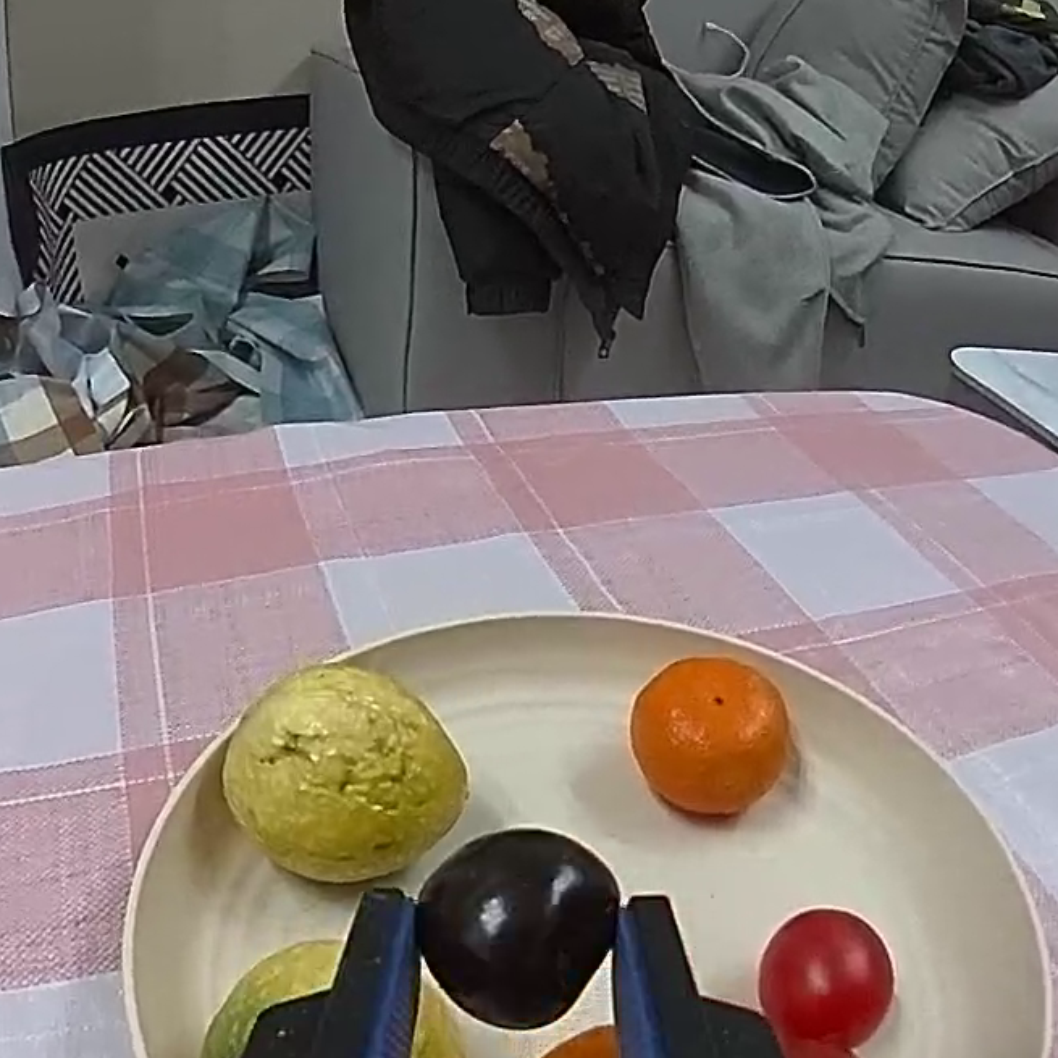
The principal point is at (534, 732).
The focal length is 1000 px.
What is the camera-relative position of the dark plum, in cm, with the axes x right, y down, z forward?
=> 0.0, 3.2, 11.5
